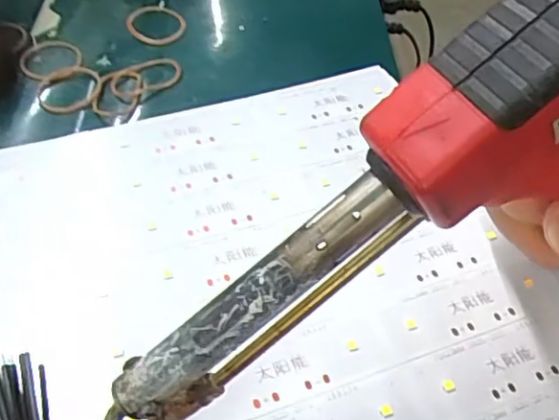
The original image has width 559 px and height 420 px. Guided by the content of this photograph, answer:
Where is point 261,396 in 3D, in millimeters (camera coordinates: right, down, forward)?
(-5, 56, 185)

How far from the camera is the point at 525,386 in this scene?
191 millimetres

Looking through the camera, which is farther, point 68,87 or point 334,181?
point 68,87

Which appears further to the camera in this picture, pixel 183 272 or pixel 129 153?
pixel 129 153

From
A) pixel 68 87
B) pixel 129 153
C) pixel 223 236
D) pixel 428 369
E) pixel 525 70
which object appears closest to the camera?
pixel 525 70

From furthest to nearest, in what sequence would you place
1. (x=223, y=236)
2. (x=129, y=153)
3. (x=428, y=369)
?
(x=129, y=153), (x=223, y=236), (x=428, y=369)

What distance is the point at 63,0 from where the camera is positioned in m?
0.360

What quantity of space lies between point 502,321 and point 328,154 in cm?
9.6

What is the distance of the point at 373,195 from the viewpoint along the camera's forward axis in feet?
0.465

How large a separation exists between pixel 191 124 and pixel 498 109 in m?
0.160

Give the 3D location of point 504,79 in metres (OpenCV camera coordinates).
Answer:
(0.046, -0.027, 0.125)

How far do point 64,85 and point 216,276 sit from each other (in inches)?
6.12

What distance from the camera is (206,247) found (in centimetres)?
22.0

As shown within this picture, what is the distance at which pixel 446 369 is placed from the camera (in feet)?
0.637

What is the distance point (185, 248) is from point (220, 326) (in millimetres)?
77

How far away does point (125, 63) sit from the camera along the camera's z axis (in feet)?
1.063

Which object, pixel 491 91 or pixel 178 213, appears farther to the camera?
pixel 178 213

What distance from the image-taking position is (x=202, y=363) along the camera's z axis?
5.83 inches

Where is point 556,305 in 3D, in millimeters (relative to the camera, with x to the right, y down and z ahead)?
(96, 33, 211)

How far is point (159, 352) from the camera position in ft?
0.492

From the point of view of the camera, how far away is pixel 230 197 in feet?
0.778

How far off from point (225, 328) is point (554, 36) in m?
0.096

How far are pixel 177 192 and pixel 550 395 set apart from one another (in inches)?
5.79
